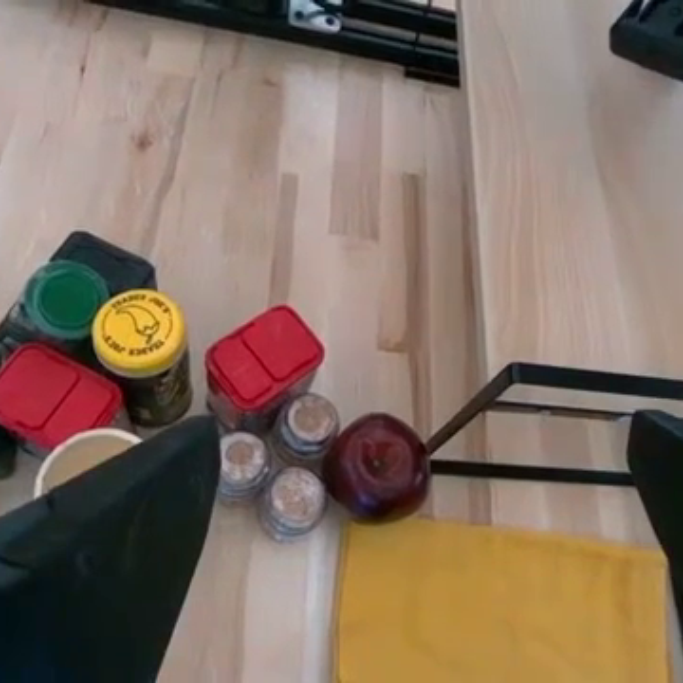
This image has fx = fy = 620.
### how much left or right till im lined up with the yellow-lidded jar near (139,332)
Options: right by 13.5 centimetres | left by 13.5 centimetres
left by 13.5 centimetres

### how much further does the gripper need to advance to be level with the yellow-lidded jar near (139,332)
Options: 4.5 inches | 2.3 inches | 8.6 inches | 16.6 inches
8.6 inches

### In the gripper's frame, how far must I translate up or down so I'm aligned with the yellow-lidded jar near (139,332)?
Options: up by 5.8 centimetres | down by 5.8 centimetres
down by 5.8 centimetres

